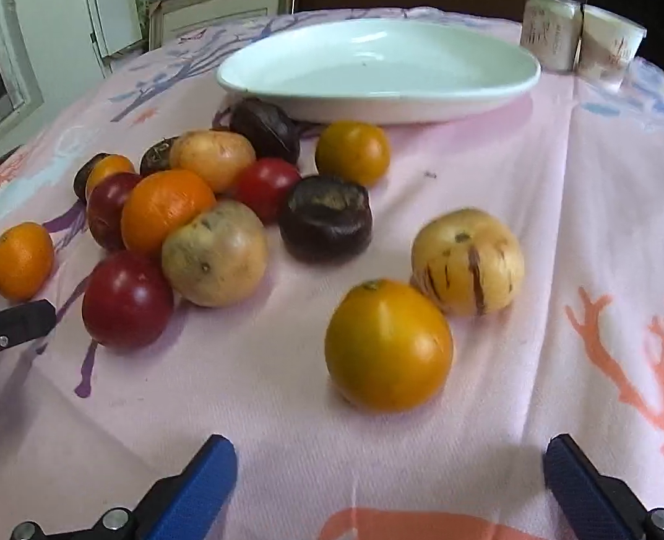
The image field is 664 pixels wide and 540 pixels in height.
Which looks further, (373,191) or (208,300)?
(373,191)

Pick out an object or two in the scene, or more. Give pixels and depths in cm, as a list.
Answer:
- can (551,31): 29.6 cm
- yellow-orange fruit (388,345): 9.6 cm
- paper cup (610,46): 26.5 cm
- striped pale fruit (468,261): 11.4 cm

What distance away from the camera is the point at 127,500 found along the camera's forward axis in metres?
0.10

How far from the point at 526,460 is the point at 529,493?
11 mm

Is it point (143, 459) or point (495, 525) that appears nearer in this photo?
point (495, 525)

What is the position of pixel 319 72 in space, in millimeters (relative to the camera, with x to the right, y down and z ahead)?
(-18, -181, 315)

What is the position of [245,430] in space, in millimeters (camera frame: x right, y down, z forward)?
(-30, 51, 115)

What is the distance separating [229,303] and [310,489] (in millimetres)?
74

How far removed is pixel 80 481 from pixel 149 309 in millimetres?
73

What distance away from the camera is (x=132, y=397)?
129 millimetres

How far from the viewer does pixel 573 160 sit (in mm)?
199

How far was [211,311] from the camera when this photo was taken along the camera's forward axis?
0.501ft

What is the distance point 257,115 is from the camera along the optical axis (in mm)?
183

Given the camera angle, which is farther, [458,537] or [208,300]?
[208,300]

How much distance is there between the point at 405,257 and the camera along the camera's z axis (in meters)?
0.16

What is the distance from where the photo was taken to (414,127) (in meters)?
0.24

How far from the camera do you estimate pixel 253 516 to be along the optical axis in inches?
3.72

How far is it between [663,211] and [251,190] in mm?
223
